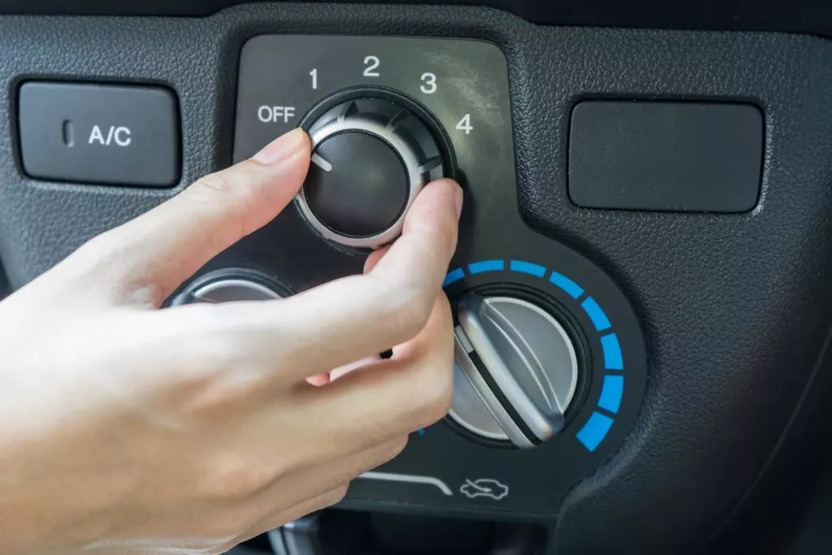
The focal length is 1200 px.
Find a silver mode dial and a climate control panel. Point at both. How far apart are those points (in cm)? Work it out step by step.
Silver mode dial: at (512, 370), depth ≈ 33.6 cm
Climate control panel: at (494, 278), depth ≈ 33.9 cm
Difference in the image plane ≈ 2.6 cm
Depth difference = 33.9 - 33.6 = 0.3 cm
Total distance = √(difference in the image plane² + depth difference²) = √(2.6² + 0.3²) = 2.6 cm
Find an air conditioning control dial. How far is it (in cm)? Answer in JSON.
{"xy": [368, 166], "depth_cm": 31.7}
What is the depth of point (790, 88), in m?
0.319
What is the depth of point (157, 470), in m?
0.274
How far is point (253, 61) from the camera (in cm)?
33.6
